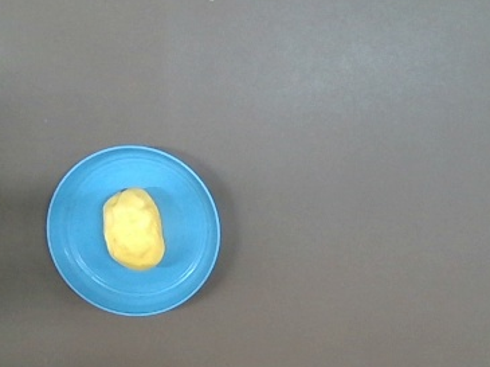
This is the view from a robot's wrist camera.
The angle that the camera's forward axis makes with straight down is 7 degrees.
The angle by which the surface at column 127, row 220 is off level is 4 degrees.
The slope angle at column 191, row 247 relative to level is 16 degrees.
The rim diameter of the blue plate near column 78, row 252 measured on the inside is 18.4cm.
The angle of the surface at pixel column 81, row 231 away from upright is 80 degrees.
